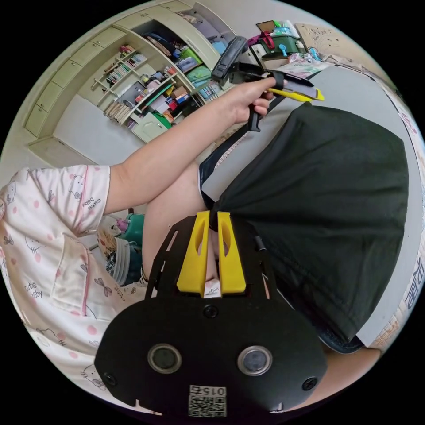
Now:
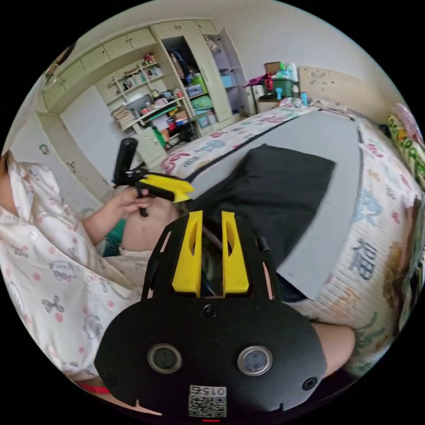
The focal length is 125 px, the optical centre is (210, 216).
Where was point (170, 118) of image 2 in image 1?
[169, 97]
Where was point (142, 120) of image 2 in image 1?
[138, 108]
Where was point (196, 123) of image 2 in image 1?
[199, 96]
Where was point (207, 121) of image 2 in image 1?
[211, 91]
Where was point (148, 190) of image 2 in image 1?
moved
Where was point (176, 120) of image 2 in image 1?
[176, 98]
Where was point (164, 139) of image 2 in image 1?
[168, 120]
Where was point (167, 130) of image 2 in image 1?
[169, 111]
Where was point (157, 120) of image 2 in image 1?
[155, 104]
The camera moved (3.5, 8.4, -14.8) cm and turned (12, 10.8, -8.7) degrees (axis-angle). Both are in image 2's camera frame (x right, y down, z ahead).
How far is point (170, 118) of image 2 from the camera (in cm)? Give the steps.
In image 1: (169, 97)
Lens distortion: too large to triangulate
Depth by eye ≈ 226.0 cm
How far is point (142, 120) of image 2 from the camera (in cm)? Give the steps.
In image 1: (138, 108)
Lens distortion: too large to triangulate
Depth by eye ≈ 178.1 cm
